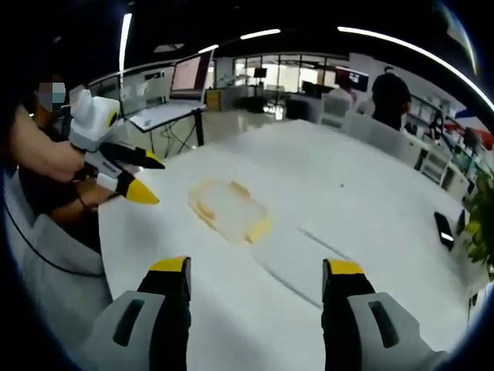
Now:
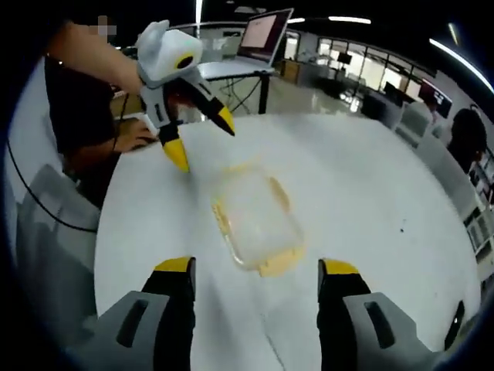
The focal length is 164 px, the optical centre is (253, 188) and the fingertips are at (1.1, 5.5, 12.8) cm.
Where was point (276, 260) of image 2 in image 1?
[254, 230]
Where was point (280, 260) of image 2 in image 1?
[257, 228]
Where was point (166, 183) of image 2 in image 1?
[145, 216]
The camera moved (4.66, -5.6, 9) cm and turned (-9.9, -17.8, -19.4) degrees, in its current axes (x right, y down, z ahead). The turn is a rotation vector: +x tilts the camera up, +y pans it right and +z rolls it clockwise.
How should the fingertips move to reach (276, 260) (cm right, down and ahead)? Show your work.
Same point in image 1: (254, 230)
Lens distortion: too large to triangulate
Depth by eye ≈ 20.2 cm
Right of the camera ≈ 3.0 cm
Down from the camera ≈ 9.6 cm
From the fingertips = (right, down, depth) - fingertips = (3.0, 9.6, 20.2) - (1.1, 5.5, 12.8) = (1.9, 4.1, 7.4) cm
Would the fingertips close on that exact spot? no
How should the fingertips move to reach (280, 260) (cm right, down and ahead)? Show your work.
Same point in image 1: (257, 228)
Lens distortion: small
Corrected for the turn = (257, 228) rotated by (9.9, 17.8, 19.4) degrees = (299, 208)
Shift in y = 208 - 260 = -52 px
Pixels from centre = 208 - 188 = 20 px
Depth = (focal length * move down - pixels from centre * move ahead) / shift = (164 * (-5.6) - 20 * 9) / (-52) = (-918.4 - 180) / (-52) = -1098.4 / (-52) = 21.1 cm
Right of the camera ≈ 3.7 cm
Down from the camera ≈ 10.0 cm
From the fingertips = (right, down, depth) - fingertips = (3.7, 10.0, 21.1) - (1.1, 5.5, 12.8) = (2.6, 4.5, 8.3) cm
Would the fingertips close on that exact spot? no
